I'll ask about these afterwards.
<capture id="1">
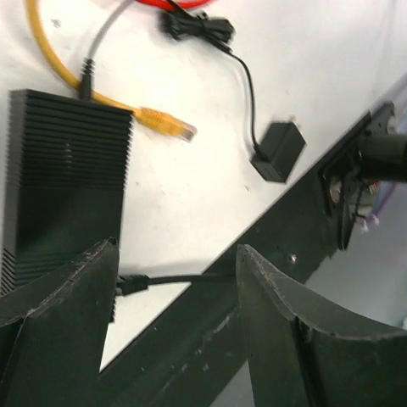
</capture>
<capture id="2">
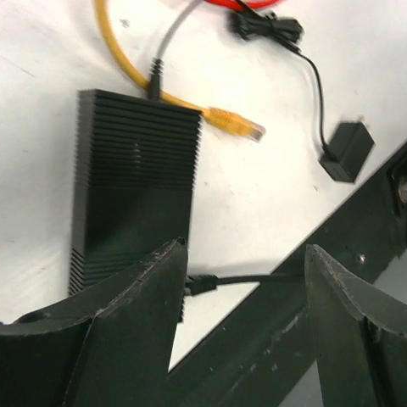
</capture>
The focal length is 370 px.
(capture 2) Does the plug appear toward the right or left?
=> right
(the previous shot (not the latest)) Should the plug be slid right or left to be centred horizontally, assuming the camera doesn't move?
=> left
